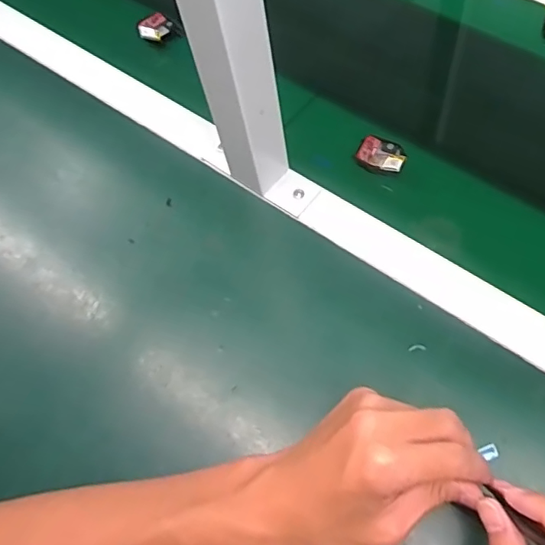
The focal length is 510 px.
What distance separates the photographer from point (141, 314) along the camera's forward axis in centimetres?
45.5

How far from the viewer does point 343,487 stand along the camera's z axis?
31.0 cm

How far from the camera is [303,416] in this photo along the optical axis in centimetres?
40.4

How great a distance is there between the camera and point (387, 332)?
41.7 cm

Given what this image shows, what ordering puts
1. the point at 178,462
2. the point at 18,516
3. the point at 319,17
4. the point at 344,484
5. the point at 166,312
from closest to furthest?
the point at 344,484
the point at 18,516
the point at 178,462
the point at 166,312
the point at 319,17

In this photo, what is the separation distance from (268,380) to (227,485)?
8.1 cm

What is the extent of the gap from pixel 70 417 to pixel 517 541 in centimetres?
30.4

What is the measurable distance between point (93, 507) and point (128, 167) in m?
0.272

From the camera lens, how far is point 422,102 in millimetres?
802

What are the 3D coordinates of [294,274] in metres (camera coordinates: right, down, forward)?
(0.023, -0.002, 0.452)

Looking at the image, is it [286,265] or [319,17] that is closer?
[286,265]

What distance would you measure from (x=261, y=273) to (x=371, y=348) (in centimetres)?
11.3

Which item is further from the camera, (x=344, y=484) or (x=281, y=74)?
(x=281, y=74)

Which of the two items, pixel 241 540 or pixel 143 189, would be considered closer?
pixel 241 540

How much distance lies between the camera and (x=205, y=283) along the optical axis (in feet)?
1.500

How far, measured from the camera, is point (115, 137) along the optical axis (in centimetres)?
52.0

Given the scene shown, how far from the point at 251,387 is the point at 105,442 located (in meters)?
0.102

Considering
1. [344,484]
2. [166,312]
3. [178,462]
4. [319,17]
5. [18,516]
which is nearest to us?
[344,484]

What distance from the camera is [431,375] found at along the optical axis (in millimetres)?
398

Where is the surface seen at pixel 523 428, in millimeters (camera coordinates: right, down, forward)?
(183, 110, 372)

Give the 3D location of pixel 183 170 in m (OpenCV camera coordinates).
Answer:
(-0.079, -0.099, 0.497)

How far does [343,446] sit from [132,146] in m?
0.341

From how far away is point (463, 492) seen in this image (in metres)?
0.327
